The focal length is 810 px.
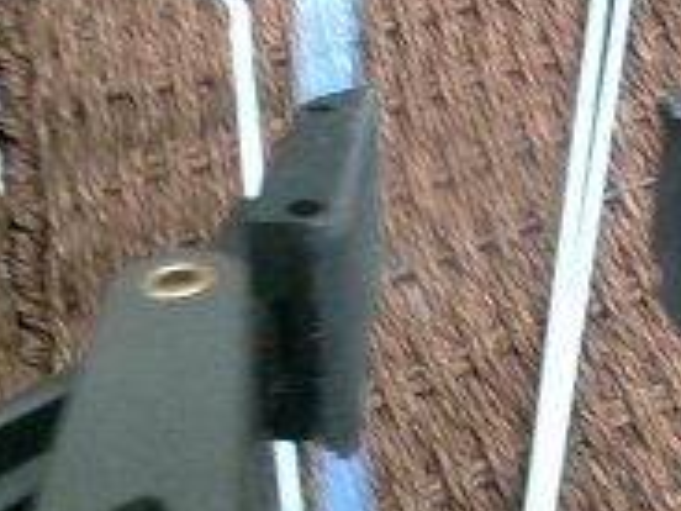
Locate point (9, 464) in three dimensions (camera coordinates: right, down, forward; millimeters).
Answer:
(-28, 18, 75)

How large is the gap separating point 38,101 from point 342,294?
169 millimetres

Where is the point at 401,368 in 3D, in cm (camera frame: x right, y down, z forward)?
(1.5, 2.7, 19.4)

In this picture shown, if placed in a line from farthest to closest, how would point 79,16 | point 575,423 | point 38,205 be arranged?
point 79,16 > point 38,205 > point 575,423

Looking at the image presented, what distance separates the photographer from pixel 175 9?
238mm

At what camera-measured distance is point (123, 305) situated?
0.257 ft

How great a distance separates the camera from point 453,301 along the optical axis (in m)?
0.200

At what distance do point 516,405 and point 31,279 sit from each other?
0.121 meters

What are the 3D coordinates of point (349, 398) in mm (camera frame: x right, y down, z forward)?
(1, 16, 91)

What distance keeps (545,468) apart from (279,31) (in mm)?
140

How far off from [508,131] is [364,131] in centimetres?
12.6

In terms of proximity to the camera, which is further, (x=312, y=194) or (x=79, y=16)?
(x=79, y=16)

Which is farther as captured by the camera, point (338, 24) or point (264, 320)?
point (338, 24)

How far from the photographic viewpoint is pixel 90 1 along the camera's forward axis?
9.44 inches

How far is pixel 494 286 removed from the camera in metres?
0.201

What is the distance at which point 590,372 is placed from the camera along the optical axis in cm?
19.1

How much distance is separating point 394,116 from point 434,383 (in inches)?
2.96

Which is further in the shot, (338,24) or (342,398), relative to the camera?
(338,24)

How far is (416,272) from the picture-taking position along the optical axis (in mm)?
203

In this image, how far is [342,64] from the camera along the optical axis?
22.8cm

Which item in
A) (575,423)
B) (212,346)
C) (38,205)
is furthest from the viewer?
(38,205)

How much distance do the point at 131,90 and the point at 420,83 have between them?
7.9cm

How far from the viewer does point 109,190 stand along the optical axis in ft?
0.711
